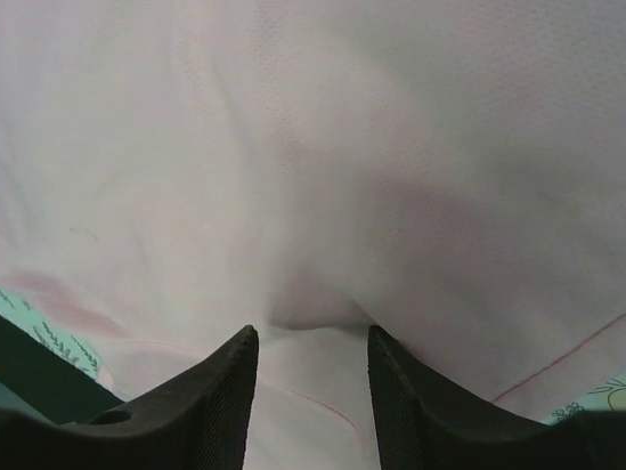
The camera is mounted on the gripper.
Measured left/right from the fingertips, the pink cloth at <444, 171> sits 33mm to the right.
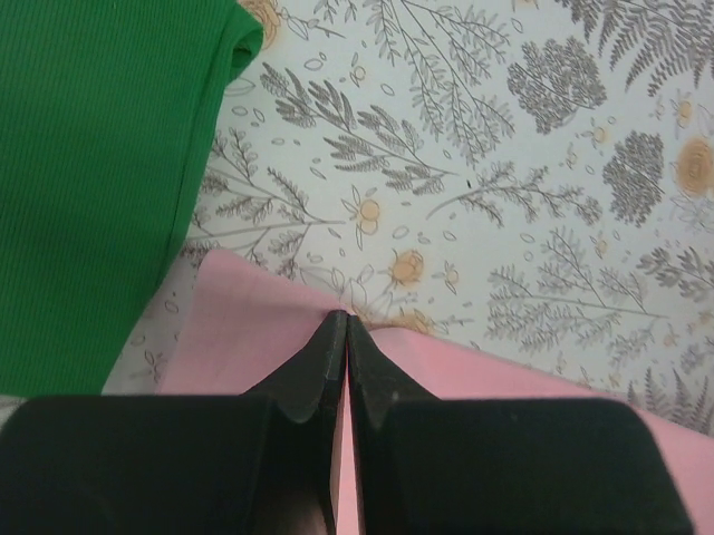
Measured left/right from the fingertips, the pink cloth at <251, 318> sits 45mm to the left.
